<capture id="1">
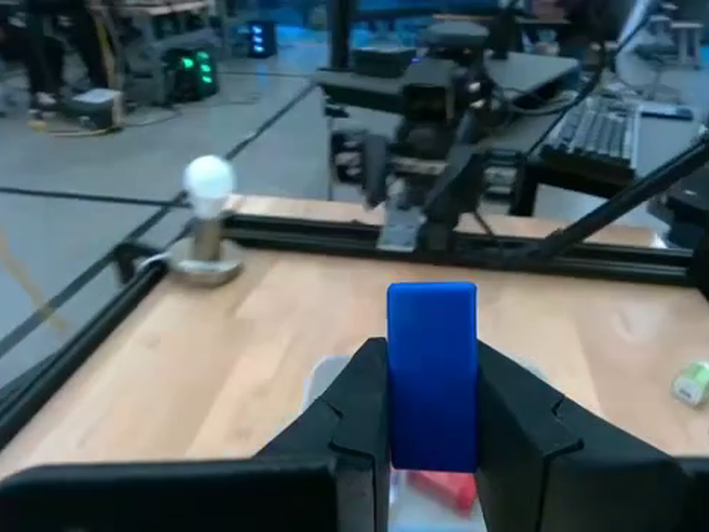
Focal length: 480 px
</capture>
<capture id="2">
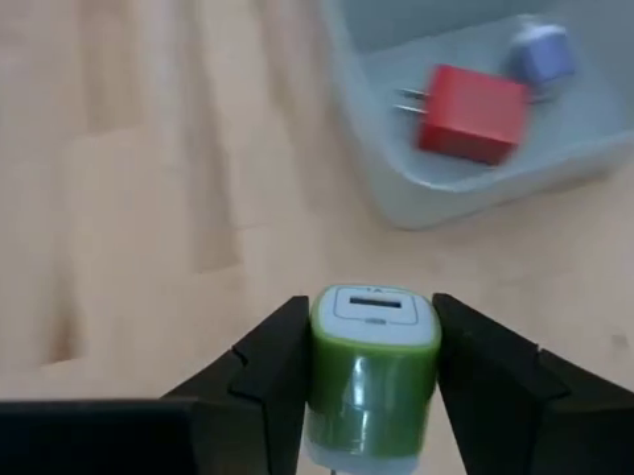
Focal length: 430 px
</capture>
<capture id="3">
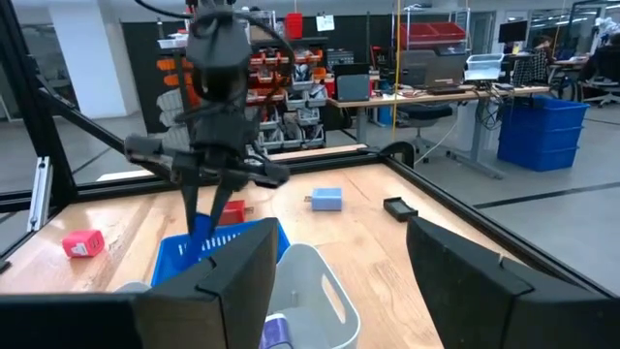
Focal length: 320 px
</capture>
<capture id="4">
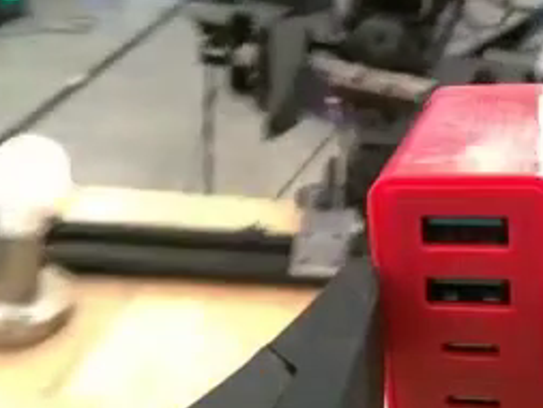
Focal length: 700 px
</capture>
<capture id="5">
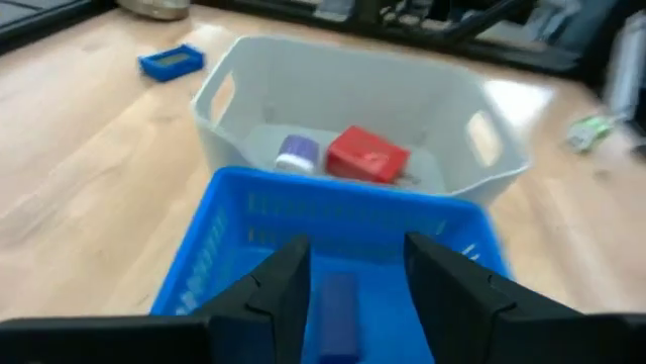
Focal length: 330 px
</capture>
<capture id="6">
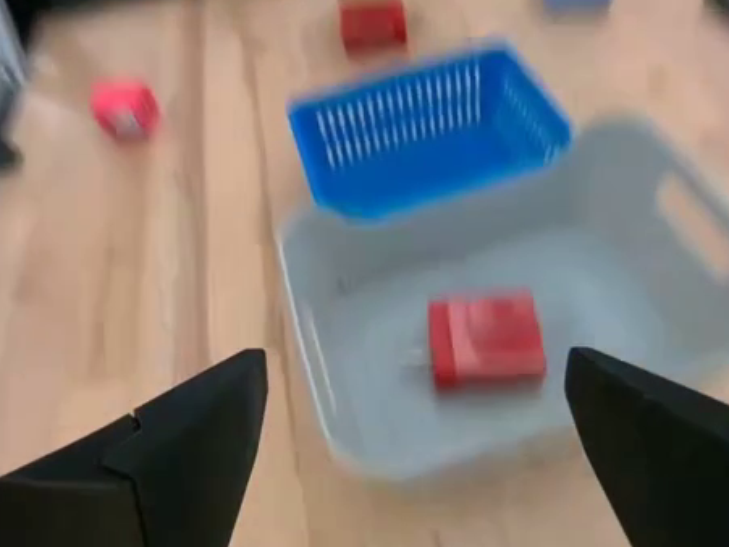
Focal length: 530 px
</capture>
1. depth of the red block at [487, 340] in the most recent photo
Roughly 0.26 metres.
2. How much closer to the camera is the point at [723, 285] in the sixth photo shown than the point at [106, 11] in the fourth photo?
4.87 metres.
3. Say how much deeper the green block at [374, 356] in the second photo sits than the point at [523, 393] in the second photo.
Roughly 0.02 metres.
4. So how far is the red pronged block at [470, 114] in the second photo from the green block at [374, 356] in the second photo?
Roughly 0.19 metres.
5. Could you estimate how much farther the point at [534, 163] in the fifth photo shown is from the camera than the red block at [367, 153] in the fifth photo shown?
Roughly 0.08 metres.
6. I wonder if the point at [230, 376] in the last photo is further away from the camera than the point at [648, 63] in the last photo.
No.
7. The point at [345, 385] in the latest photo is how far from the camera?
Roughly 0.28 metres.
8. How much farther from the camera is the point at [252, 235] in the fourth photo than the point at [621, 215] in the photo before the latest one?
0.44 metres.
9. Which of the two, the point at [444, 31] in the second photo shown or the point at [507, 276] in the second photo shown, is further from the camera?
The point at [444, 31] in the second photo shown.
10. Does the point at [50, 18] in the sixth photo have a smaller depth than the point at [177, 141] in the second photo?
No.
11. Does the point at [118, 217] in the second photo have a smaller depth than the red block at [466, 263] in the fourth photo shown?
No.
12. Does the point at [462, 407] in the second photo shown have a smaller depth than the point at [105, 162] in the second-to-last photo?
Yes.
